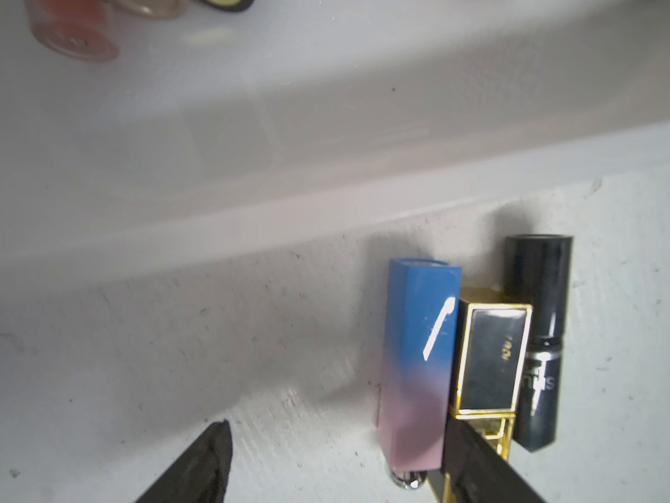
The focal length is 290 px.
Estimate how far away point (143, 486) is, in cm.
11.7
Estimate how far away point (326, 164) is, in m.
0.103
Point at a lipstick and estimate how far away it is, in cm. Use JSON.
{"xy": [537, 255], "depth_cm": 10.4}
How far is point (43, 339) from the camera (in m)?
0.105
